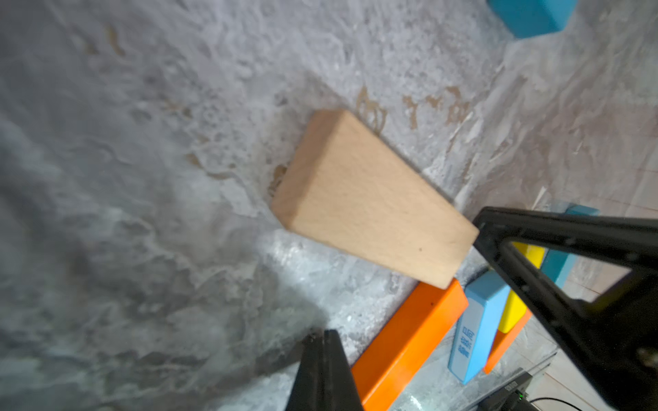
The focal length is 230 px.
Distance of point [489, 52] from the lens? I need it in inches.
Its depth is about 3.5 in.

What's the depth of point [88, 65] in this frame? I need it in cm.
Depth: 4.0 cm.

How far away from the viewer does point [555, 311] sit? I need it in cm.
9.2 cm.

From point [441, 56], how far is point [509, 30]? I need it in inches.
It comes to 1.6 in.

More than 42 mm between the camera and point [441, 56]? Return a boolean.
true

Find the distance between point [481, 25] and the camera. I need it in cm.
It's about 8.3 cm away.

